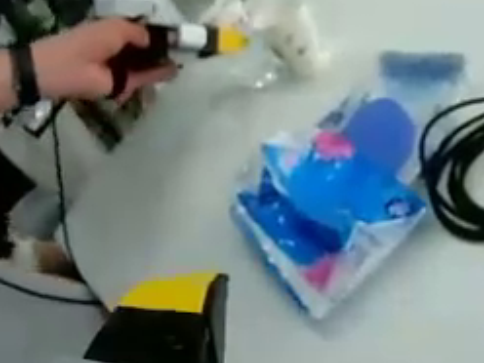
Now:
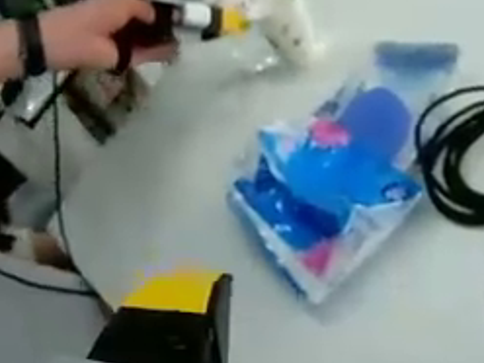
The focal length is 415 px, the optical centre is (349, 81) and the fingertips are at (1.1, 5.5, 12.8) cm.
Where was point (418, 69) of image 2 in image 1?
[423, 79]
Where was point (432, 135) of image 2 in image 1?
[436, 148]
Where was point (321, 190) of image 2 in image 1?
[323, 204]
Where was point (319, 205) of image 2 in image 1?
[321, 221]
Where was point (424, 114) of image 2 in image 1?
[429, 125]
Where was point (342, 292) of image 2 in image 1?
[344, 307]
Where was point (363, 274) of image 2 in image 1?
[365, 290]
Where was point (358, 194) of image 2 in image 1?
[361, 209]
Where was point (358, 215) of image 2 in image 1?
[359, 232]
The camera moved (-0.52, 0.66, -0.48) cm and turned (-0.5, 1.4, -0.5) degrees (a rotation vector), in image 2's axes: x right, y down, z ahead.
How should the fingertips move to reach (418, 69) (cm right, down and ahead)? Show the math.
Same point in image 1: (423, 79)
Lens distortion: small
Without the rotation = (423, 79) rotated by (0.5, -1.4, 0.5) degrees = (413, 76)
Disparity in y = 76 - 69 = 7 px, too small to triangulate
Depth by eye ≈ 36.5 cm
Right of the camera = (x - centre x) × depth / focal length = (418 - 349) × 36.5 / 415 = 6.1 cm
Down from the camera = (y - centre y) × depth / focal length = (69 - 81) × 36.5 / 415 = -1.1 cm
Offset = (right, down, depth) - fingertips = (6.1, -1.1, 36.5) - (1.1, 5.5, 12.8) = (5.0, -6.6, 23.7) cm
Is that point where the fingertips would close? no
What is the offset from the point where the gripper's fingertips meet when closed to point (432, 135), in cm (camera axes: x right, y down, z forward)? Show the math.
Same point in image 1: (436, 148)
Lens distortion: small
Without the rotation = (436, 148) rotated by (0.5, -1.4, 0.5) degrees = (425, 145)
Disparity in y = 145 - 135 = 10 px
Pixels from centre = 145 - 81 = 64 px
Depth = (focal length × move down - pixels from centre × move ahead) / disparity = (415 × 0.66 - 64 × (-0.48)) / 10 = (273.9 - (-30.72)) / 10 = 304.62 / 10 = 30.5 cm
Right of the camera ≈ 6.2 cm
Down from the camera ≈ 4.1 cm
Offset = (right, down, depth) - fingertips = (6.2, 4.1, 30.5) - (1.1, 5.5, 12.8) = (5.1, -1.4, 17.7) cm
Is that point where the fingertips would close? no
